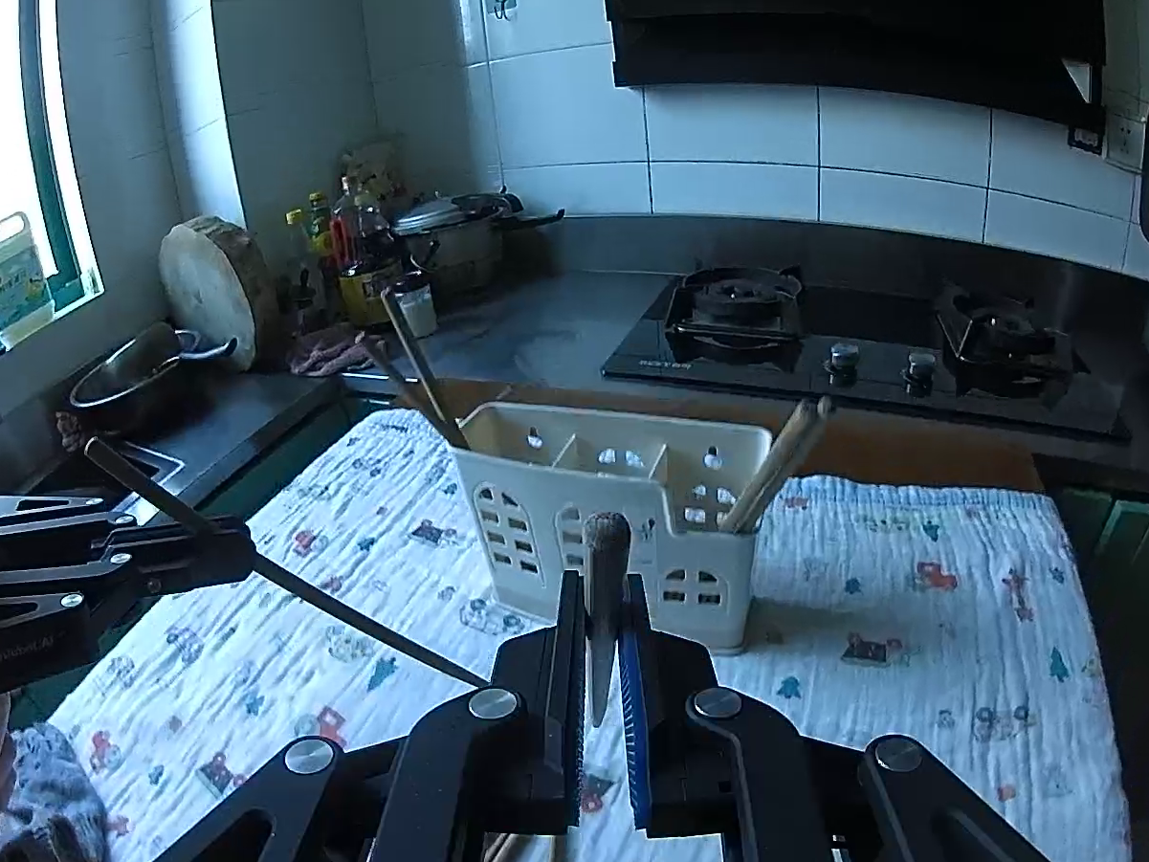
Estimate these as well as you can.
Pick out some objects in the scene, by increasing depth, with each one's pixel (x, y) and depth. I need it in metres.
white plastic basket: [532, 476], 0.341 m
black gas stove: [974, 355], 0.720 m
frying pan: [144, 381], 0.756 m
round wooden cutting board: [218, 284], 0.826 m
pressure cooker: [458, 240], 1.065 m

